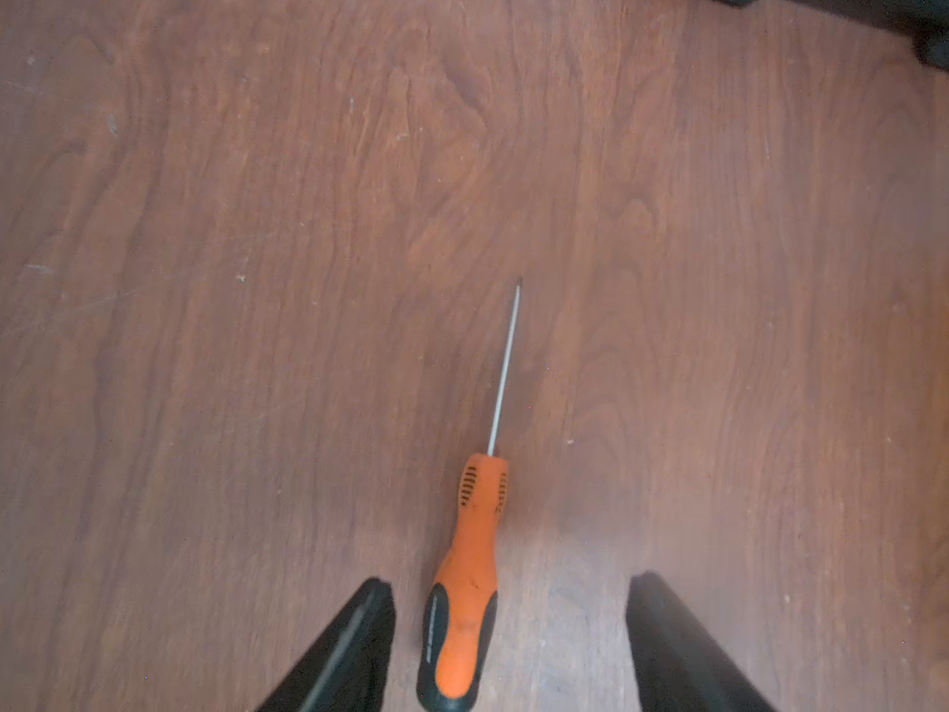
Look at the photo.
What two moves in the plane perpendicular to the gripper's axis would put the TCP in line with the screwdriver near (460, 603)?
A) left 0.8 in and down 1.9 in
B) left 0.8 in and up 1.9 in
A
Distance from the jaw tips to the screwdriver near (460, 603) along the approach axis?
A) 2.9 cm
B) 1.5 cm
A
